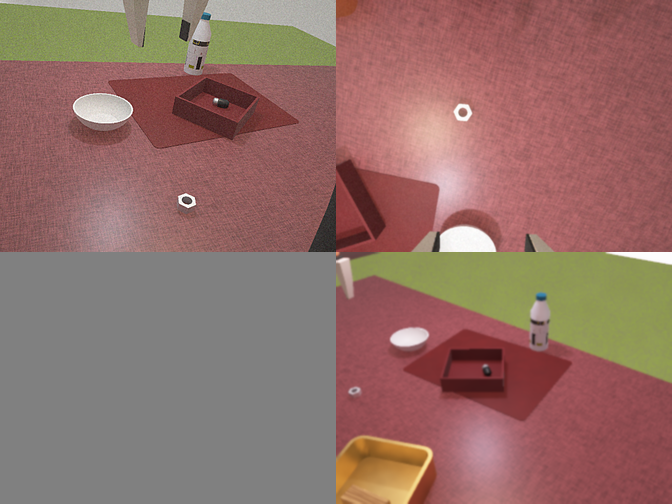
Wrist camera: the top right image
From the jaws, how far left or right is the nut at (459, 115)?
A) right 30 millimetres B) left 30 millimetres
B
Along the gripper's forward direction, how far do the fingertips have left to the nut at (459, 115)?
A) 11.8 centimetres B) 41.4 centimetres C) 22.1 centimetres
C
